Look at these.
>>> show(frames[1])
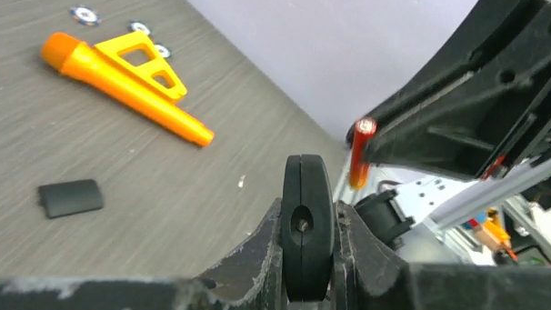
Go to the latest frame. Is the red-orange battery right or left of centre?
Right
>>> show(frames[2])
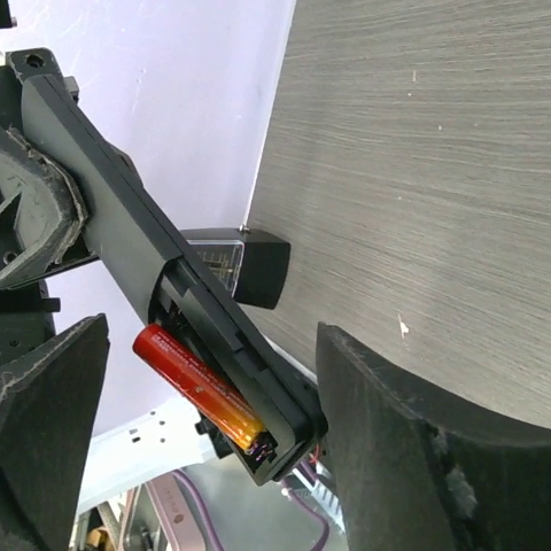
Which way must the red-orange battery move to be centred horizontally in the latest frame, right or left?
Right
